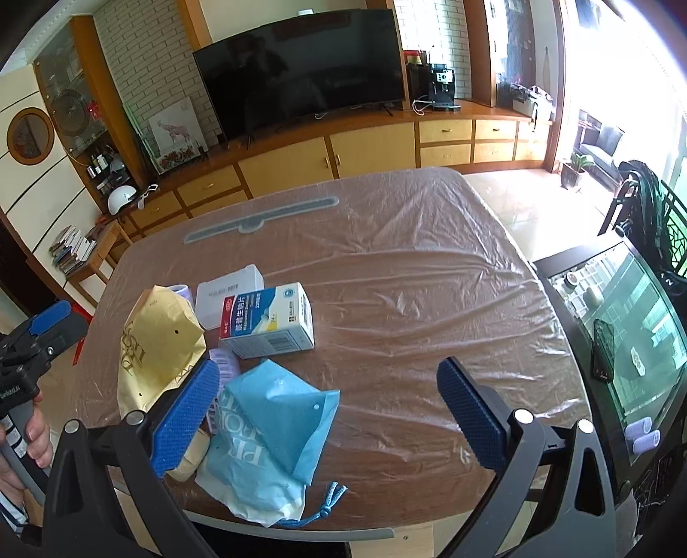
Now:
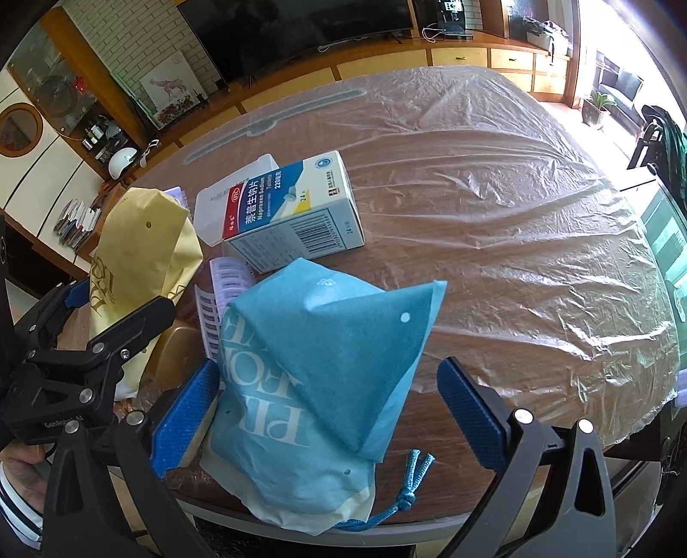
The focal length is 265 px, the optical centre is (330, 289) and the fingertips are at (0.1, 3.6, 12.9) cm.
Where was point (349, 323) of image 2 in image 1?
[287, 407]
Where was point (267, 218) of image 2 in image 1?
[249, 330]
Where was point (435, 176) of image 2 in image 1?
[373, 295]
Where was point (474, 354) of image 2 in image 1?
[377, 426]
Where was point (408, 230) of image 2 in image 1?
[345, 339]
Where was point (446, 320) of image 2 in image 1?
[359, 403]
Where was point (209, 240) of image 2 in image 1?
[207, 326]
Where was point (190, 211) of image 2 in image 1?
[193, 301]
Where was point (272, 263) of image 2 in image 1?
[250, 354]
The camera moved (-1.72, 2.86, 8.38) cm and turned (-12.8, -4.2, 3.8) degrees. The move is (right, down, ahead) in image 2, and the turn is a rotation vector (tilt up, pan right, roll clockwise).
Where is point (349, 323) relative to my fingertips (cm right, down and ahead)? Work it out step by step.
Same point in image 1: (287, 407)
Lens distortion: too large to triangulate
Depth by eye ≈ 8.1 cm
Right of the camera = (x - centre x) · depth / focal length = (349 - 330) · 8.1 / 265 = 0.6 cm
Down from the camera = (y - centre y) · depth / focal length = (323 - 289) · 8.1 / 265 = 1.0 cm
From the fingertips = (right, down, depth) - fingertips = (0.6, 1.0, 8.1) - (0.1, 3.6, 12.9) = (0.5, -2.6, -4.8) cm
Between the fingers? no
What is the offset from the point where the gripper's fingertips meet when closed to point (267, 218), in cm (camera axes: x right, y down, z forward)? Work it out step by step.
Same point in image 1: (249, 330)
Lens distortion: too large to triangulate
Depth by eye ≈ 13.8 cm
Right of the camera ≈ -3.5 cm
Down from the camera ≈ -3.8 cm
From the fingertips = (right, down, depth) - fingertips = (-3.5, -3.8, 13.8) - (0.1, 3.6, 12.9) = (-3.6, -7.4, 0.9) cm
Between the fingers? no
